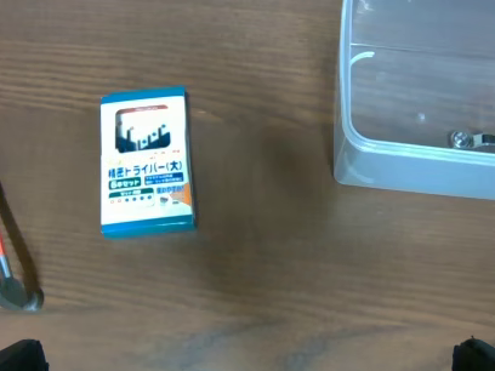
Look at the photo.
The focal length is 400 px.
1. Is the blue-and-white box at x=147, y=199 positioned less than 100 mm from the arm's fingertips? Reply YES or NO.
NO
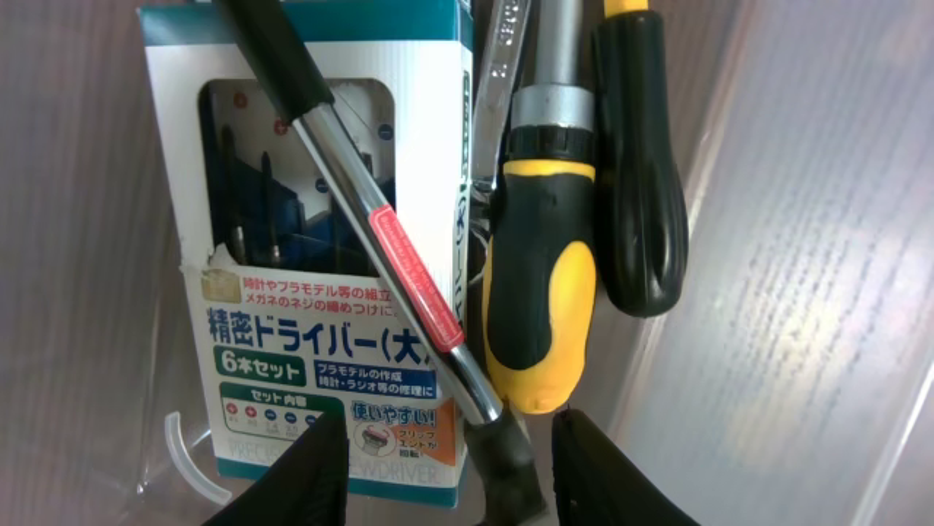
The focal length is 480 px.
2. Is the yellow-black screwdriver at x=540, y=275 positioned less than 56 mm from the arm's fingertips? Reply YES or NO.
YES
